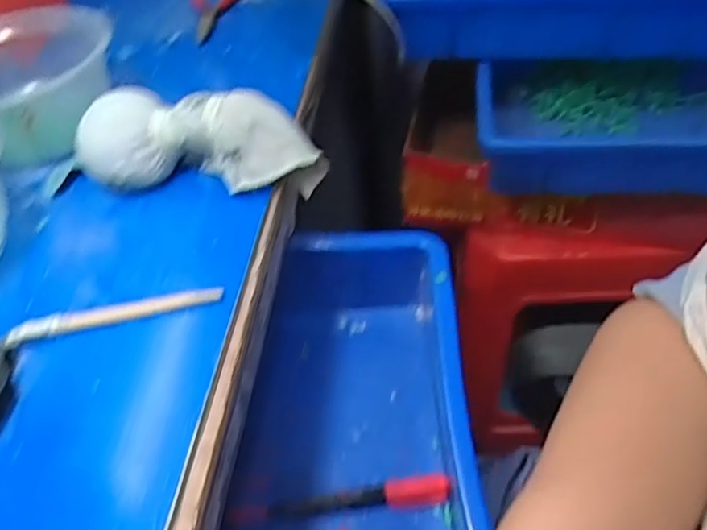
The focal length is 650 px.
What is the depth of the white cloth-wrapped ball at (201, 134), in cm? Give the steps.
Edge pixels: (75, 146), (328, 160)
Real size ≈ 15.8 cm
Size in the image = √((328 − 75)² + (160 − 146)²) = 253 px
Distance = focal length × real size ÷ size in the image = 650 × 15.8 ÷ 253 = 40.6 cm
